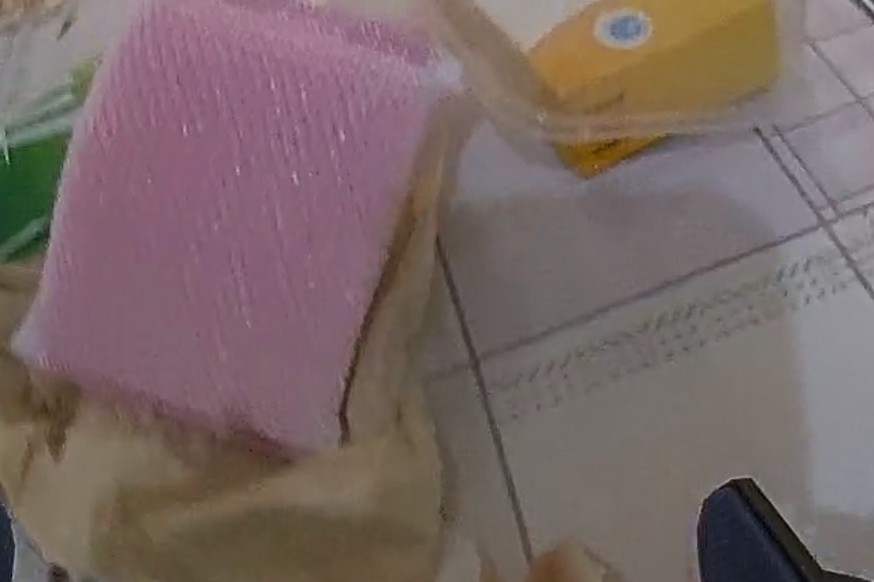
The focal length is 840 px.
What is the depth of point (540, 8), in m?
0.230
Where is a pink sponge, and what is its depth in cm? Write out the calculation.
Position in the image: (239, 171)
Edge pixels: (67, 161), (387, 252)
Span in the image = sqrt((387 - 67)^2 + (252 - 161)^2) = 333 px
True span: about 8.2 cm
Distance from the camera = focal length * true span / span in the image = 840 * 8.2 / 333 = 20.7 cm
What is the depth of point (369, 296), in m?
0.200
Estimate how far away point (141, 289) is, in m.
0.201
